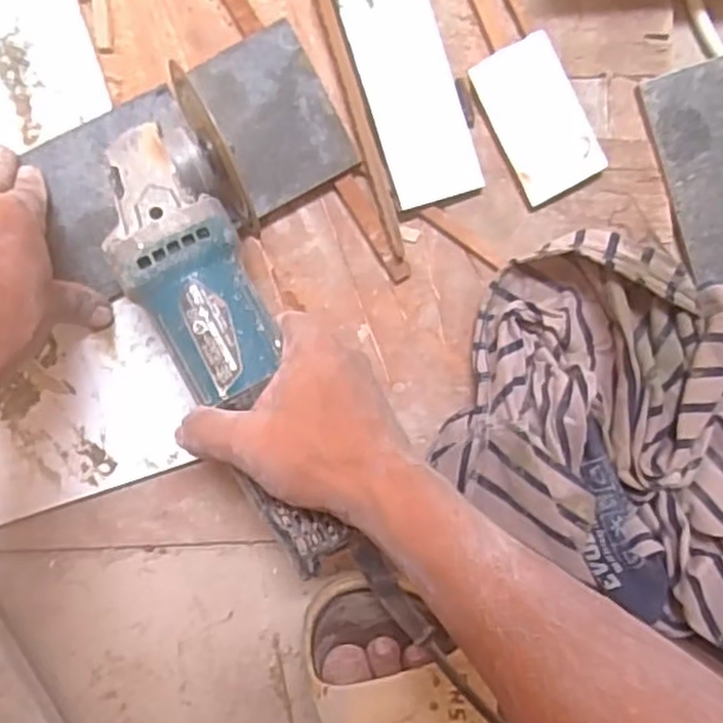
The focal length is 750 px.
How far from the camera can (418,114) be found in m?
0.455

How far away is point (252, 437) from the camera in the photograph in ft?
1.125

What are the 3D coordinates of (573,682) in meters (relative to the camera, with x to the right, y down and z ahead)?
(0.082, 0.123, 0.289)

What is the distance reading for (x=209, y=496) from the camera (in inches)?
18.34

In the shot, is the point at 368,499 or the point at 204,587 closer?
the point at 368,499

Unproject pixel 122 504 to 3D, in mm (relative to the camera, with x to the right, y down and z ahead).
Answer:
(-147, 88, 461)

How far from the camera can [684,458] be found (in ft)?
1.429

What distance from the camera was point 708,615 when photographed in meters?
0.443

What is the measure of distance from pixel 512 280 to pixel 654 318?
3.45 inches

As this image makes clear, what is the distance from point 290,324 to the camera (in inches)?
15.62

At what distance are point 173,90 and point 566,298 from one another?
0.267m

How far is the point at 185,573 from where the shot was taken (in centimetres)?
47.6

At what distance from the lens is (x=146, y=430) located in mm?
454

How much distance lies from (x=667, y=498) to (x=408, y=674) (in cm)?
18.6

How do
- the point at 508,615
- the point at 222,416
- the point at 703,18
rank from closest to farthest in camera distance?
the point at 508,615
the point at 222,416
the point at 703,18

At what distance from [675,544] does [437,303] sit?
0.204 meters

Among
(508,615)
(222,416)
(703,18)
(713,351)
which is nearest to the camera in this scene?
(508,615)

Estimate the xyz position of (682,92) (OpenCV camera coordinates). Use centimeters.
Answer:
(20.1, -16.8, 46.9)

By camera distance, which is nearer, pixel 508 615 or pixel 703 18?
pixel 508 615

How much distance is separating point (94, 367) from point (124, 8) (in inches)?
8.51

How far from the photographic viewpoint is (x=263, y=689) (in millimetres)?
484

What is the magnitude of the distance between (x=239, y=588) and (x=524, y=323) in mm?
246
